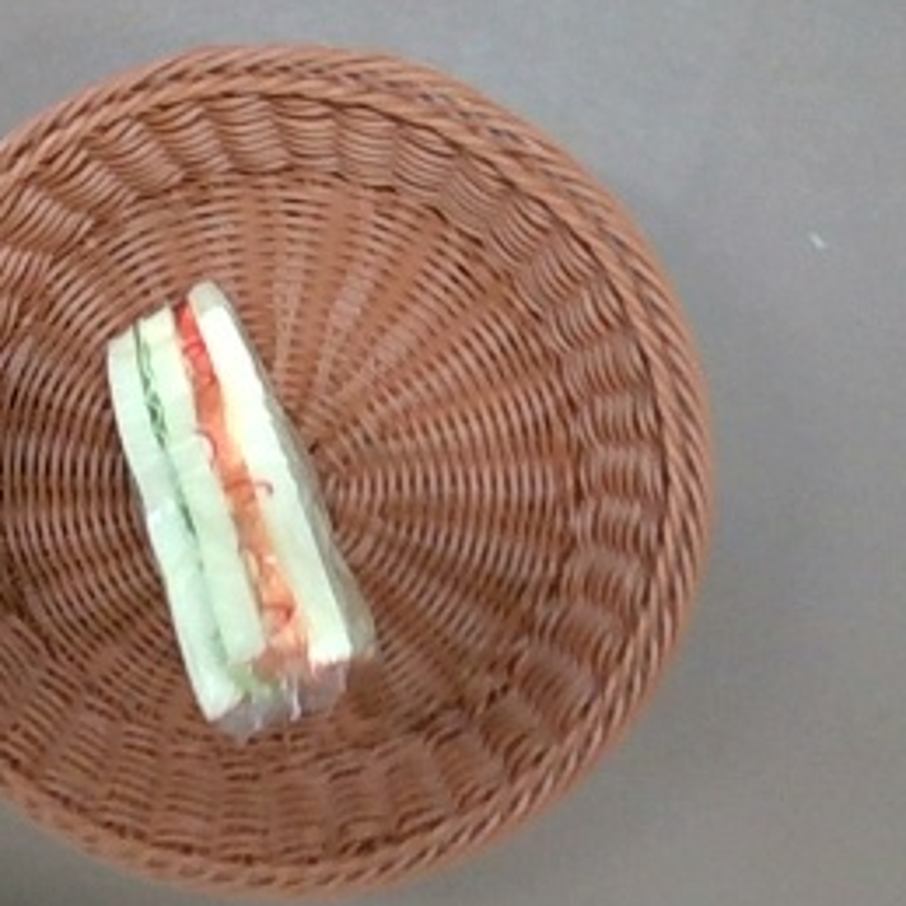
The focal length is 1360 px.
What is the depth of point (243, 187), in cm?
47.6
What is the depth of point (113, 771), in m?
0.507
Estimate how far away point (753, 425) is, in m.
0.499
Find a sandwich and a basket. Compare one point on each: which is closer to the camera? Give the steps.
Sandwich: at (236, 519), depth ≈ 41.8 cm
Basket: at (543, 313), depth ≈ 48.0 cm
Depths: 41.8 < 48.0
Answer: sandwich
